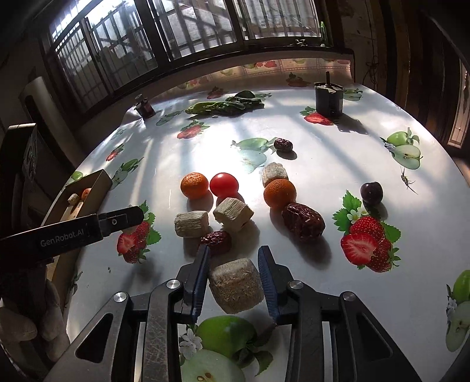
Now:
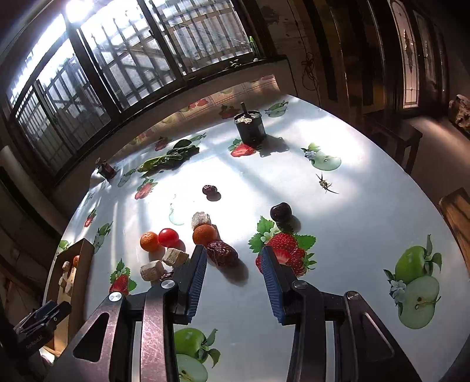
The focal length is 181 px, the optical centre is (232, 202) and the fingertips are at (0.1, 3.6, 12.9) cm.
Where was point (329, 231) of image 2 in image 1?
[413, 229]
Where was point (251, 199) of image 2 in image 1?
[335, 168]
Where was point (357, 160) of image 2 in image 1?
[435, 168]
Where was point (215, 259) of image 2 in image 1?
[294, 227]
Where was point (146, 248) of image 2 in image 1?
[188, 193]
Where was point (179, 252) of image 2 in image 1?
[244, 206]
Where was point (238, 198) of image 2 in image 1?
[319, 164]
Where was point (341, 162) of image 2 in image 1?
[419, 165]
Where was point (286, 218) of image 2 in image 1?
[378, 200]
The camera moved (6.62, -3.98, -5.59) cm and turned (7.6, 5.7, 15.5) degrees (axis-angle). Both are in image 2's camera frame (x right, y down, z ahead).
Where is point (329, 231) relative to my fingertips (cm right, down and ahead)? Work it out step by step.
Same point in image 1: (413, 229)
Lens distortion: too large to triangulate
Depth ≈ 19.0 cm
Right of the camera ≈ 11.5 cm
Down from the camera ≈ 3.4 cm
From the fingertips = (right, down, depth) − fingertips = (11.5, 3.4, 19.0) − (0.1, 3.6, 12.9) = (11.4, -0.2, 6.1) cm
Between the fingers? no
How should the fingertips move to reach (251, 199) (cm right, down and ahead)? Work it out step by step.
Same point in image 1: (335, 168)
Lens distortion: too large to triangulate
Depth ≈ 27.1 cm
Right of the camera ≈ 3.0 cm
Down from the camera ≈ -0.6 cm
From the fingertips = (right, down, depth) − fingertips = (3.0, -0.6, 27.1) − (0.1, 3.6, 12.9) = (2.9, -4.2, 14.2) cm
Between the fingers? no
